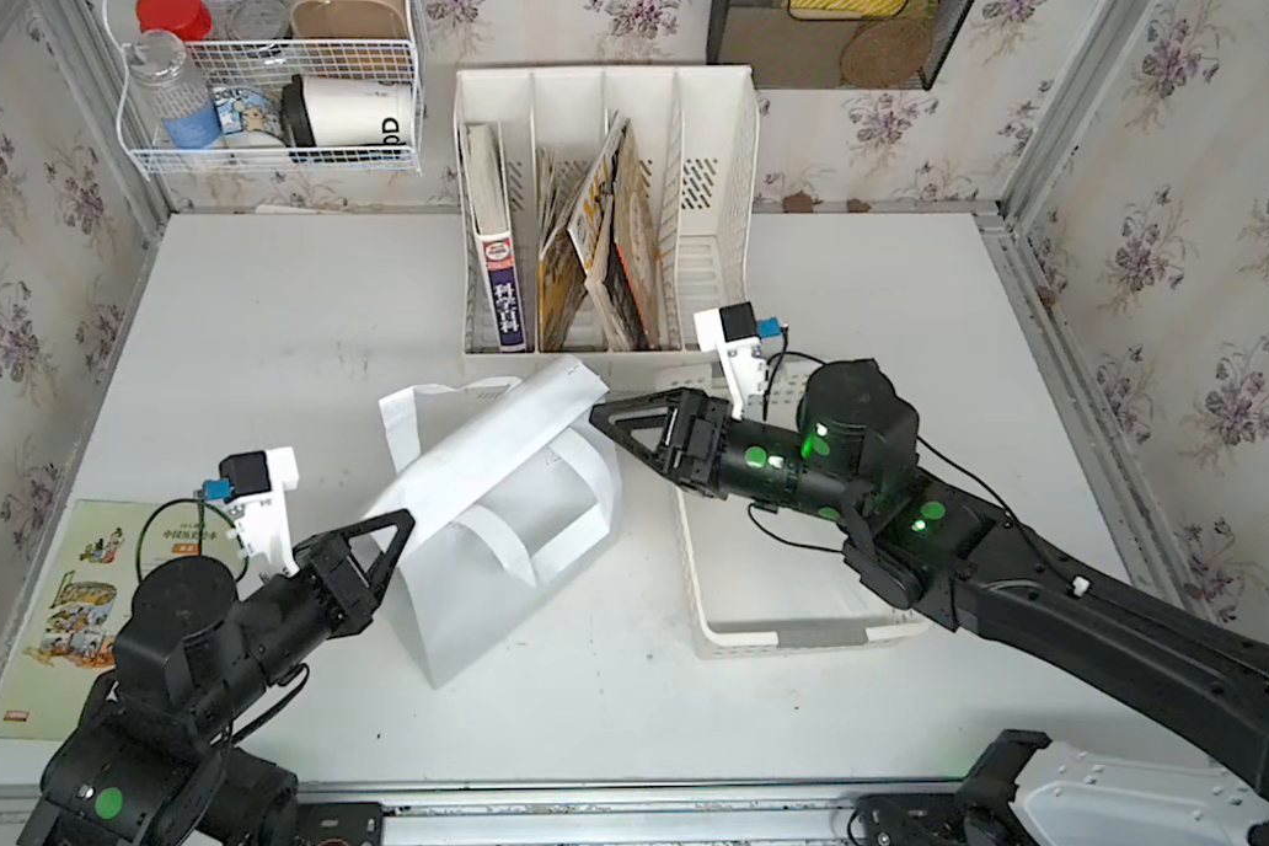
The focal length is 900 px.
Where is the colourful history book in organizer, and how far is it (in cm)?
(633, 287), 96.3 cm
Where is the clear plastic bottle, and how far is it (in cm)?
(175, 100), 92.9 cm
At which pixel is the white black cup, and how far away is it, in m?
(321, 112), 0.951 m
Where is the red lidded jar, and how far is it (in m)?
(176, 6), 0.930 m
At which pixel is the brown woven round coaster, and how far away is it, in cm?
(876, 53), 98.8 cm
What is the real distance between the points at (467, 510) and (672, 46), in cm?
63.6
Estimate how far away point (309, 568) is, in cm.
60.4
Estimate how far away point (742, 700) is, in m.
0.826
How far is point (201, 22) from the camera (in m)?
0.941
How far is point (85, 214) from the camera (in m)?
1.092
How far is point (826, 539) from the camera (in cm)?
92.2
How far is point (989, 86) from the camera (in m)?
1.130
